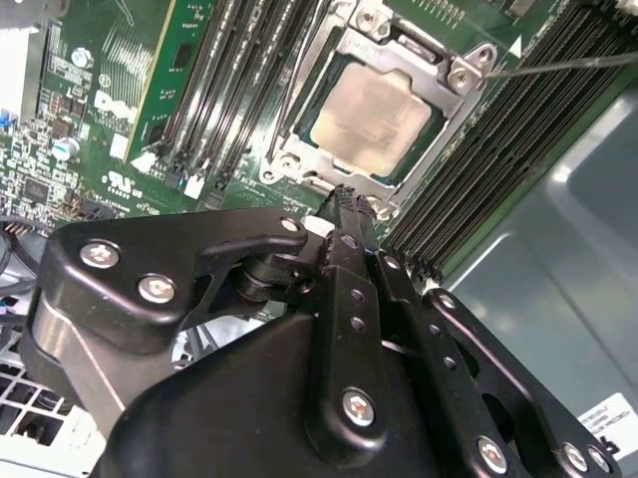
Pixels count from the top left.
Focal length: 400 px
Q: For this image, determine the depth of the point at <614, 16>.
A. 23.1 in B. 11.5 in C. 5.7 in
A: C.
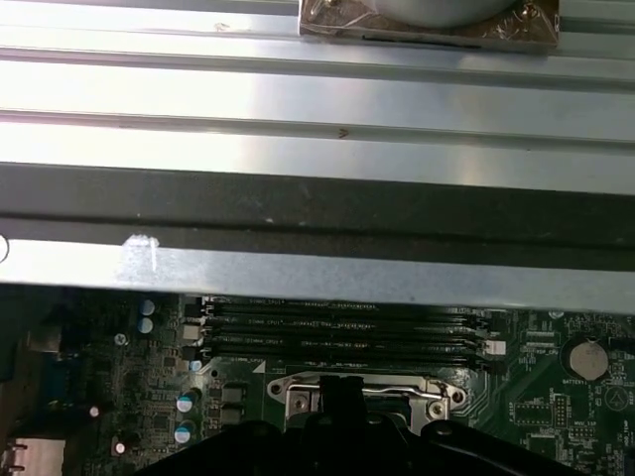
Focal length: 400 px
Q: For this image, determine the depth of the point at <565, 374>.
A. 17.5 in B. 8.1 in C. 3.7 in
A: B.
